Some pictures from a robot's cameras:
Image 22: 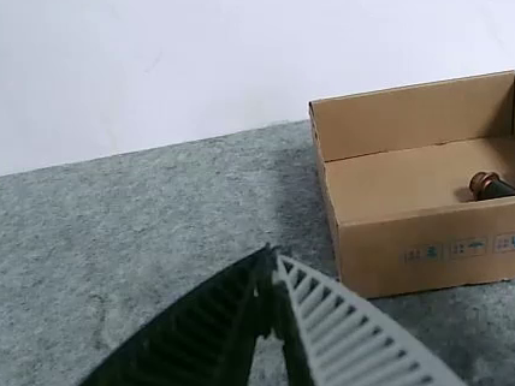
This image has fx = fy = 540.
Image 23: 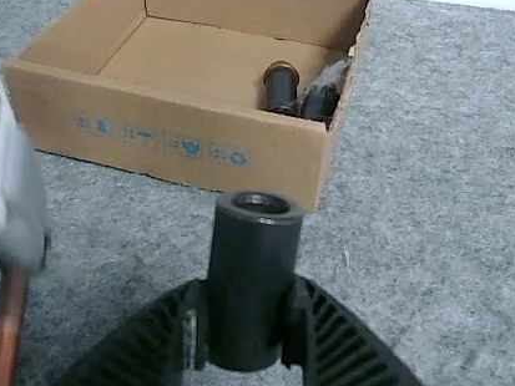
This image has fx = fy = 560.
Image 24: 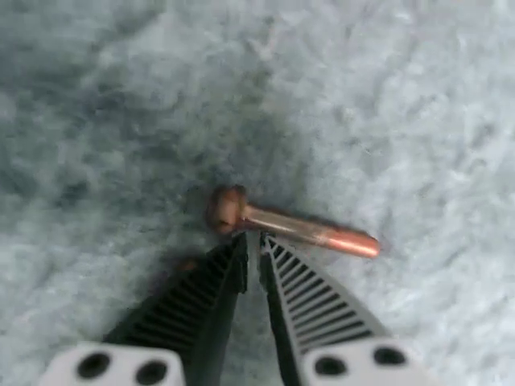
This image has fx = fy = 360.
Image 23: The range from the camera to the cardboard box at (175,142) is 26 cm.
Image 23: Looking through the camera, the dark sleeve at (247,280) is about 11 cm away.
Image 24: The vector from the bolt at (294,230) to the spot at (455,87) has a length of 10 cm.
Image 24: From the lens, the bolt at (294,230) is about 14 cm away.
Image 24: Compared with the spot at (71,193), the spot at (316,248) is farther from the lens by 3 cm.
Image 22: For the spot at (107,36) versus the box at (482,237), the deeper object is the spot at (107,36).
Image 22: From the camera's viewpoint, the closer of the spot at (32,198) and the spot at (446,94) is the spot at (446,94).
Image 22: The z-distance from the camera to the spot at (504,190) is 31 cm.
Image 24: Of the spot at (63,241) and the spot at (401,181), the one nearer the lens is the spot at (63,241).
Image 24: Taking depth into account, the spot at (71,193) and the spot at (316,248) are 10 cm apart.
